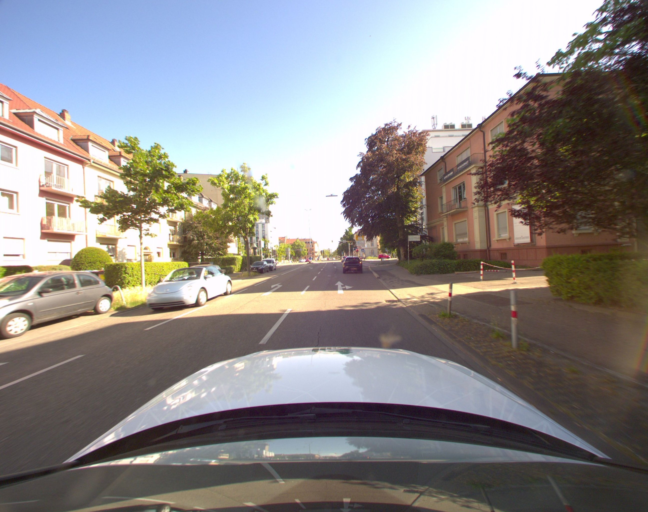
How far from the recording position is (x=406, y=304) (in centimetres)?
768

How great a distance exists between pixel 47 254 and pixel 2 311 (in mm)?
17153

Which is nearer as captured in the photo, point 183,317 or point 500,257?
point 183,317

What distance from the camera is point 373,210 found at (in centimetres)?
2603

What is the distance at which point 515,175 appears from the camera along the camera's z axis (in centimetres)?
545

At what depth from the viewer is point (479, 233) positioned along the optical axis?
1969 cm

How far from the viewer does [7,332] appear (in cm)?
565

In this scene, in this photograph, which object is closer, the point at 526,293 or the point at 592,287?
the point at 592,287

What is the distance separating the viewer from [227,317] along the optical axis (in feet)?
21.3

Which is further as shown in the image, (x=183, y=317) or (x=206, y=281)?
(x=206, y=281)

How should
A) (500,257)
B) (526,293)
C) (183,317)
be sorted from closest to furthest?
(183,317) → (526,293) → (500,257)

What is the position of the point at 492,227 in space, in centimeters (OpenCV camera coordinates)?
(1295, -211, 1911)

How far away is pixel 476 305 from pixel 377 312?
270 cm

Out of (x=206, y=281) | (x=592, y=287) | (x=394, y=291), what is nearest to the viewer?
(x=592, y=287)

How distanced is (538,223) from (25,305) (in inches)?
531

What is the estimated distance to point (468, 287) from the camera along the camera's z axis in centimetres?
955

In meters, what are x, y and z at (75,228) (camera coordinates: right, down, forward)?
(-19.40, -1.96, 18.58)

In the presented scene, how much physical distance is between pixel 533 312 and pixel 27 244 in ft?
88.5

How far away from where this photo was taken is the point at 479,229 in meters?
19.7

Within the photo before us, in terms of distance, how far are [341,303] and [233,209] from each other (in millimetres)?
19525

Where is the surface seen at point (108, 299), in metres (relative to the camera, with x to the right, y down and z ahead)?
(-7.59, 1.53, 8.35)

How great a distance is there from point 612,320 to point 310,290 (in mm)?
9267

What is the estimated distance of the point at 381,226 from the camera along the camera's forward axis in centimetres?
3087
